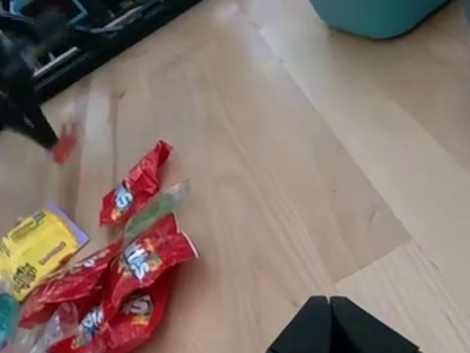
### Suppose the red packet at [127, 199] and the yellow packet at [45, 239] trade spots. Would the red packet at [127, 199] then be the one farther left in the image?
A: no B: yes
B: yes

### Which sits closer to the frame's left border: the yellow packet at [45, 239] or the red packet at [127, 199]?
A: the yellow packet B: the red packet
A: the yellow packet

